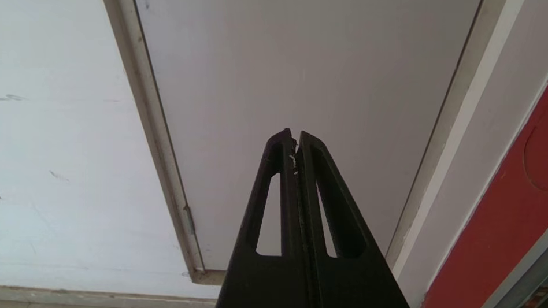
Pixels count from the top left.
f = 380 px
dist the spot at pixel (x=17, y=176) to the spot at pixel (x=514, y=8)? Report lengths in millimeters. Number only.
947

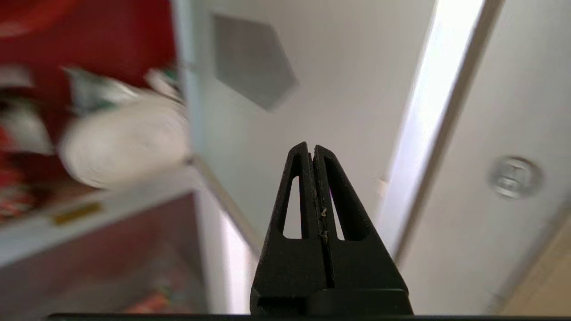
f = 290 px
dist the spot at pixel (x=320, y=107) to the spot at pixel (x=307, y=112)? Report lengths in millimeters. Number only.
25

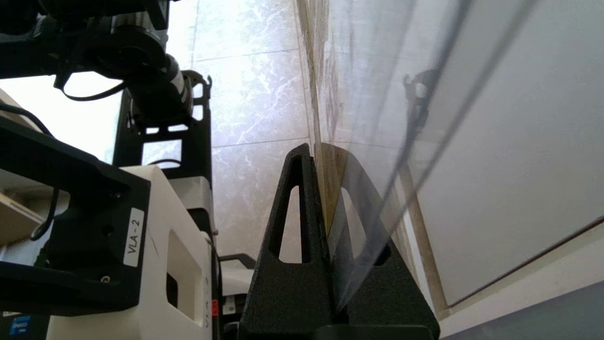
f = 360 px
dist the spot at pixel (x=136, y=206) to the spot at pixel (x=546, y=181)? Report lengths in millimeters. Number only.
605

